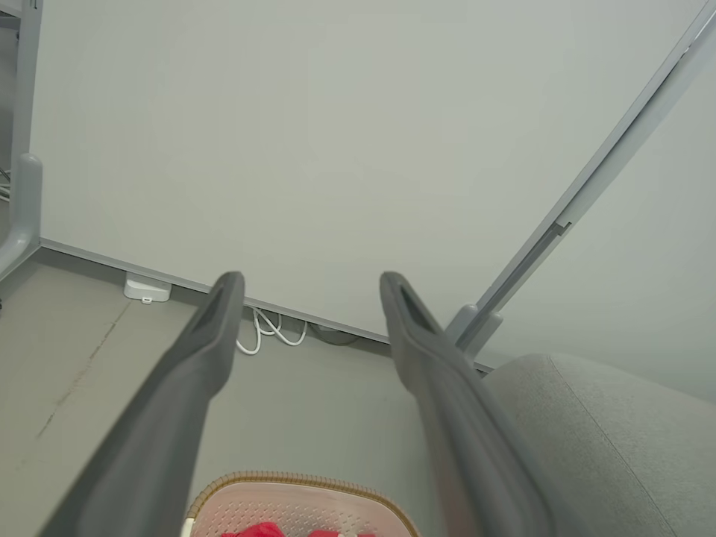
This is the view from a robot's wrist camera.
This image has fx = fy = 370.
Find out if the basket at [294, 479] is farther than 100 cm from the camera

Nope.

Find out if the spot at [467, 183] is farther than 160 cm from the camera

Nope.

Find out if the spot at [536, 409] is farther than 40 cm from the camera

Yep.

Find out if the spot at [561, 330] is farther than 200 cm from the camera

Nope.

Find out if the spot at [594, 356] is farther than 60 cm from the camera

Yep.

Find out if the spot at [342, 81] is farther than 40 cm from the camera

Yep.

